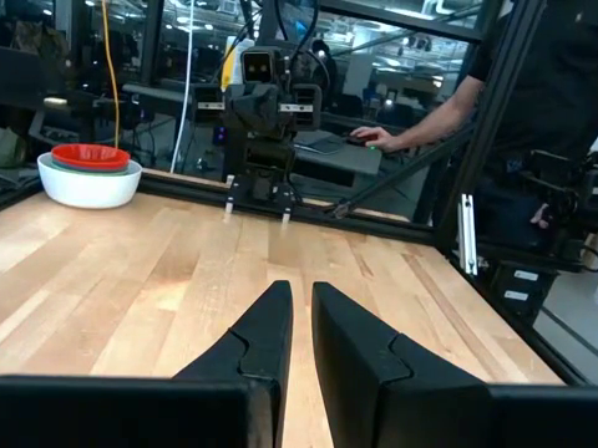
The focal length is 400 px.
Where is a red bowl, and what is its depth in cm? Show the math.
Pixel: (90, 156)
Endpoints: (52, 154), (128, 159)
Span in pixels = sqrt((128 - 52)^2 + (159 - 154)^2) = 76 px
True span ≈ 11.7 cm
Depth = focal length * true span / span in pixels = 400 * 11.7 / 76 = 61.6 cm
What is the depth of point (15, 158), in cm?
305.4
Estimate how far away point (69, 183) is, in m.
0.60
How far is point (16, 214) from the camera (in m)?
0.56
